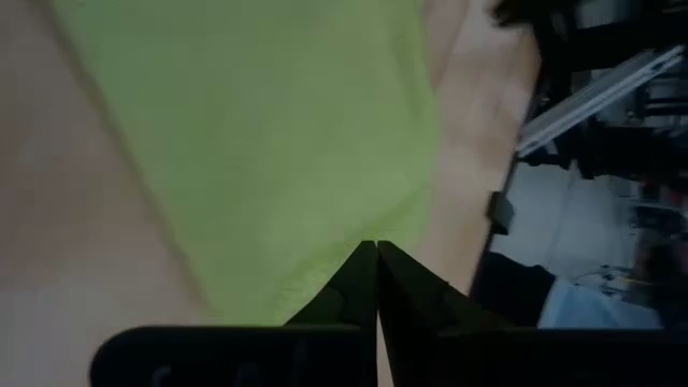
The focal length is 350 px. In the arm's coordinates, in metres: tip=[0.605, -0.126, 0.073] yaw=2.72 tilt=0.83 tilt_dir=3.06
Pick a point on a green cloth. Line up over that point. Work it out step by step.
Green cloth: at (270, 141)
Going straight down, the gripper lands at: (258, 228)
Offset right in the image ~ 0.005 m
Offset up in the image ~ 0.040 m
Image right, in the arm's axes = (cos(yaw), sin(yaw)) = (cos(2.72), sin(2.72)) = (-0.912, 0.409)
Image up, in the arm's axes = (-sin(yaw), cos(yaw)) = (-0.409, -0.912)
Move = offset right * image right + offset up * image up = 0.005 * (-0.912, 0.409) + 0.040 * (-0.409, -0.912) = (-0.021, -0.034) m
Target = tip + move = (0.605, -0.126) + (-0.021, -0.034) = (0.584, -0.160) m
Distance to move = sqrt((-0.021)**2 + (-0.034)**2) = 0.040 m
Lined up before the move (within 0.02 m)? 0.040 >= 0.02, so no
